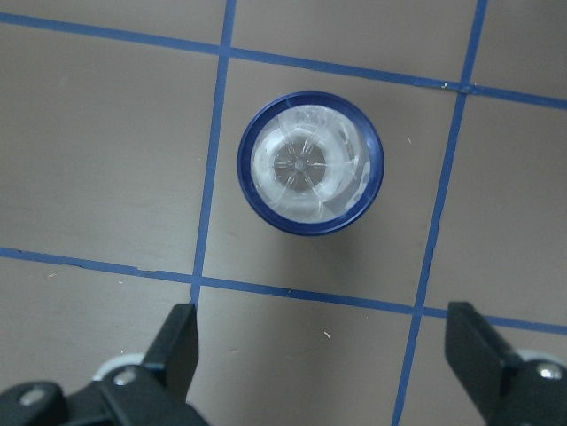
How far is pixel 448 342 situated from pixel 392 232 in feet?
0.98

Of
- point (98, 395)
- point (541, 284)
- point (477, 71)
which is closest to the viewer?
point (98, 395)

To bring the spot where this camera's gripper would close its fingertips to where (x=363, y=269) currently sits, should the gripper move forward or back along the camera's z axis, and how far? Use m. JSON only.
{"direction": "forward", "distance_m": 0.281}

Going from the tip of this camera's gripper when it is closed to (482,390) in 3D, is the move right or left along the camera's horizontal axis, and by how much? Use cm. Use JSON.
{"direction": "right", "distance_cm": 4.2}

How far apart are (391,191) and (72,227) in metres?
0.34

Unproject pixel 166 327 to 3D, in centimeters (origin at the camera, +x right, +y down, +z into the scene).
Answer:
(-3.8, 3.6, 12.8)

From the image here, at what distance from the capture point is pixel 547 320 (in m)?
0.45

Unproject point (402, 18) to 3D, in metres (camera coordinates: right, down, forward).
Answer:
(0.111, -0.191, 0.409)

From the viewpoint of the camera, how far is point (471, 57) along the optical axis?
414 millimetres

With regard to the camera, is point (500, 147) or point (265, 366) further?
point (265, 366)

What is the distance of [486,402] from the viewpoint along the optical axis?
0.11m

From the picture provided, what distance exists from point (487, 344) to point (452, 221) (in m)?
0.34

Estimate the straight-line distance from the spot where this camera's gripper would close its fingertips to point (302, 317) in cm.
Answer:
29.7

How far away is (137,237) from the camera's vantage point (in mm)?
436

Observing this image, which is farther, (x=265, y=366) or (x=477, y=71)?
(x=265, y=366)

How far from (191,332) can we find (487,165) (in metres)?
0.38

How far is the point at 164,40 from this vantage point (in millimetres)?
411

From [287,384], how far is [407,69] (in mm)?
356

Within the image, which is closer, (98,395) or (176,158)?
(98,395)

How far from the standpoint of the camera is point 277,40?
41.1 centimetres

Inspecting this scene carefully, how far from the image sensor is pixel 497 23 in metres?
0.41

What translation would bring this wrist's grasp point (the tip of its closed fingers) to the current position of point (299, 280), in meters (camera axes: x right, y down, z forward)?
(-0.003, 0.035, 0.283)

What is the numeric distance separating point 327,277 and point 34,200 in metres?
0.32

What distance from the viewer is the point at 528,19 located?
41.0 centimetres

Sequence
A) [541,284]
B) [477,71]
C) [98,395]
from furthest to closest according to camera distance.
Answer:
1. [541,284]
2. [477,71]
3. [98,395]

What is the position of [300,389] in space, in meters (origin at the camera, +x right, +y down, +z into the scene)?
(0.011, 0.196, 0.457)

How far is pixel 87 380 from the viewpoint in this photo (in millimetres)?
456
